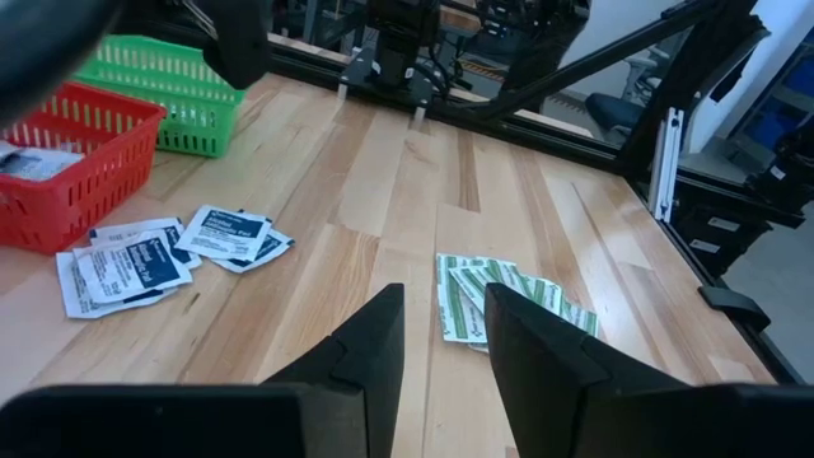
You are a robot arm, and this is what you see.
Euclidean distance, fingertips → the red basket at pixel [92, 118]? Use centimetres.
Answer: 30.4
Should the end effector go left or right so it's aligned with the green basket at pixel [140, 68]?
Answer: left
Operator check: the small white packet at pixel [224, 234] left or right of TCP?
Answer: left
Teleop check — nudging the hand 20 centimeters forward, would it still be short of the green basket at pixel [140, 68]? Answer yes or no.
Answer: yes
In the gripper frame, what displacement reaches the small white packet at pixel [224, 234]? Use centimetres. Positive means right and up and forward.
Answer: [-13.5, -4.0, 16.2]
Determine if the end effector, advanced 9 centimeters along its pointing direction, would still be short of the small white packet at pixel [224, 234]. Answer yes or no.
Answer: yes
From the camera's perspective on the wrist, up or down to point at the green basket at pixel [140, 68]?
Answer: up
